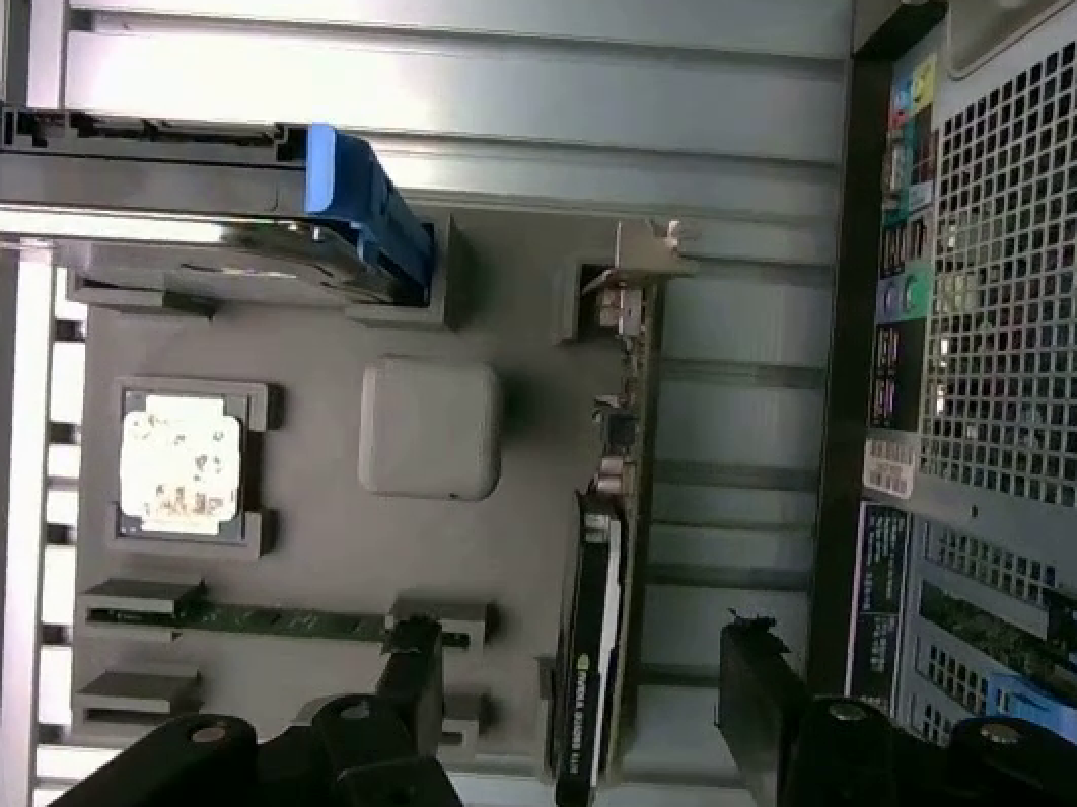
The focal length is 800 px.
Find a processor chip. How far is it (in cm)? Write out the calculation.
Position in the image: (181, 445)
Edges: (176, 534), (185, 397)
Size in the image = √((185 - 176)² + (534 - 397)²) = 137 px
Physical size ≈ 5.0 cm
Depth = focal length · physical size / size in the image = 800 · 5.0 / 137 = 29.2 cm
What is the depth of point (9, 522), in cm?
30.9
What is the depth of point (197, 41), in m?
0.305
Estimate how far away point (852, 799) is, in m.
0.081
